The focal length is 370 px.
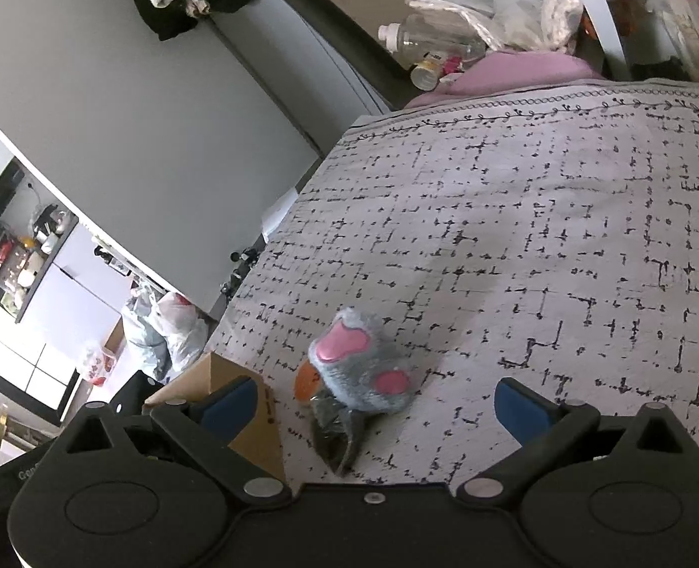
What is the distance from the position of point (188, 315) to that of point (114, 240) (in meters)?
0.43

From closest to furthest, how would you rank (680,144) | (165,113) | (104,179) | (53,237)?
(680,144) < (104,179) < (165,113) < (53,237)

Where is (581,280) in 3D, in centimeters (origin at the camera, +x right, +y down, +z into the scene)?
(18.3, -0.3, 25.6)

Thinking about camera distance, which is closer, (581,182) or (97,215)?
(581,182)

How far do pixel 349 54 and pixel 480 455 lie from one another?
75.3 cm

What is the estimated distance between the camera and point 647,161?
0.27 m

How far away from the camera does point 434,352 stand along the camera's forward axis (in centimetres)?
31.4

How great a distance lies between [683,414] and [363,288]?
1.128 ft

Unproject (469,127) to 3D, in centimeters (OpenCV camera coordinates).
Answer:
(16.4, -21.9, 46.9)

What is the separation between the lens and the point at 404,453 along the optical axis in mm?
274

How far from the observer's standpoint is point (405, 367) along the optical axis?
0.29 metres

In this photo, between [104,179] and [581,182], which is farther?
[104,179]

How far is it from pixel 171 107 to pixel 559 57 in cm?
133.9

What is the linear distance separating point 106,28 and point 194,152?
67.7cm

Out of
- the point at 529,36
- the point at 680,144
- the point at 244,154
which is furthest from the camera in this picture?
the point at 244,154

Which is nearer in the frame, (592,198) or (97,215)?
(592,198)

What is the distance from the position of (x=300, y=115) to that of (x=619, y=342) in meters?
1.63

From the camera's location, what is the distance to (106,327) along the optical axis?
2.17 meters

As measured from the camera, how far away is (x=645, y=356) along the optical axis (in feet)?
0.64

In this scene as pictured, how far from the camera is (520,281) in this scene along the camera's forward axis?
0.29 meters

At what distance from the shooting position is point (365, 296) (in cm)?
41.8

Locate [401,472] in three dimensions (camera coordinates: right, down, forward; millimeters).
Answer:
(39, 148, 265)

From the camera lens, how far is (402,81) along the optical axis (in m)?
0.72
